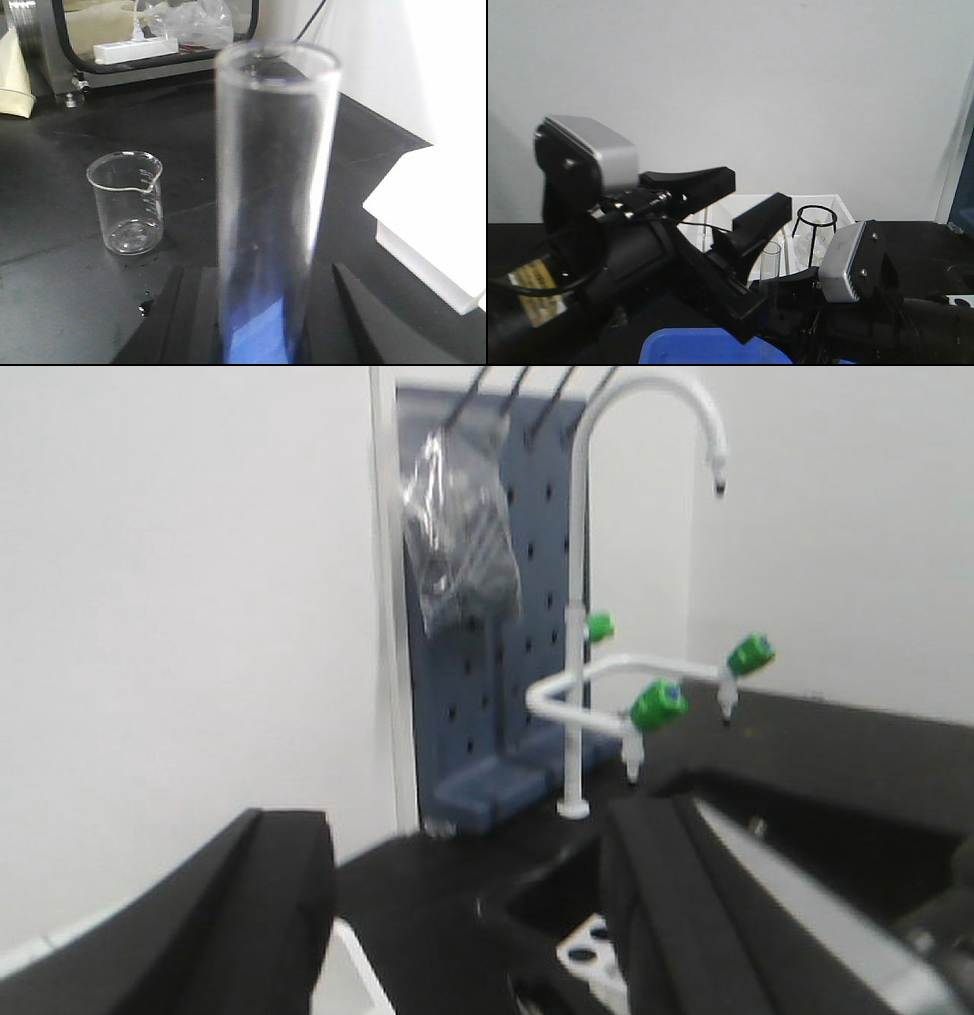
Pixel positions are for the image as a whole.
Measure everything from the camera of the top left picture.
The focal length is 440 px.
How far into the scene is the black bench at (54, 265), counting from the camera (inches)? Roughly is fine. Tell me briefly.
Measured from the camera, the black bench at (54, 265) is 19 in away.
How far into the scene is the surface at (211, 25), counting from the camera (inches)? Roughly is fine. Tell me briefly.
Measured from the camera, the surface at (211, 25) is 36 in away.
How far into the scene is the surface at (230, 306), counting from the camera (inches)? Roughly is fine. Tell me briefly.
Measured from the camera, the surface at (230, 306) is 4 in away.
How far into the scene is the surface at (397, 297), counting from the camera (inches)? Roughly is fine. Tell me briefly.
Measured from the camera, the surface at (397, 297) is 18 in away.
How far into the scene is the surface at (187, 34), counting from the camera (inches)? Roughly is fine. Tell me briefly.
Measured from the camera, the surface at (187, 34) is 36 in away.
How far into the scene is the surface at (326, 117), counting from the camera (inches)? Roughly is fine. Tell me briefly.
Measured from the camera, the surface at (326, 117) is 3 in away.
